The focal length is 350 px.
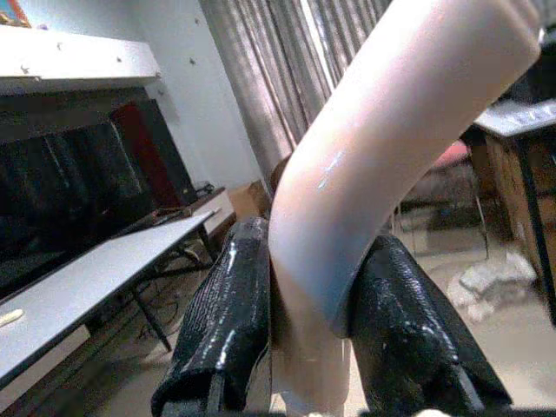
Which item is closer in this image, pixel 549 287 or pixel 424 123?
pixel 424 123

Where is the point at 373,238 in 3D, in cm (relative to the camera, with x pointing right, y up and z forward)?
(1.9, -0.7, 6.9)

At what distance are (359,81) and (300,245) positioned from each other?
3.2 centimetres

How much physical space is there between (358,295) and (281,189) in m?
0.027

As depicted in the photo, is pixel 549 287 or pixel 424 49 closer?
pixel 424 49

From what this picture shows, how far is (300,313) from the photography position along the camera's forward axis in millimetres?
73

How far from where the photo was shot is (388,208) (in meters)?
0.067

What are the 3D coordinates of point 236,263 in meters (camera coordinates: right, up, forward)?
(-0.008, -0.011, 0.067)

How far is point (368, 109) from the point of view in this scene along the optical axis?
0.201 ft

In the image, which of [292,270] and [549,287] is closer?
[292,270]

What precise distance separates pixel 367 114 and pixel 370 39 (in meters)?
0.016

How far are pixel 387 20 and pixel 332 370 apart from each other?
0.075 meters

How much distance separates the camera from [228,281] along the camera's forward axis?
6.4 centimetres

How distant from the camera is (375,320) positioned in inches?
2.51

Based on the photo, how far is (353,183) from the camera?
63mm

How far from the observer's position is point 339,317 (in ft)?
0.241

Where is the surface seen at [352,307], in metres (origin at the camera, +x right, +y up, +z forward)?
(0.016, -0.021, 0.074)

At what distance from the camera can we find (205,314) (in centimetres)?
5.9

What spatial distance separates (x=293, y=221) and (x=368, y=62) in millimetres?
32

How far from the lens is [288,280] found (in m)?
0.070
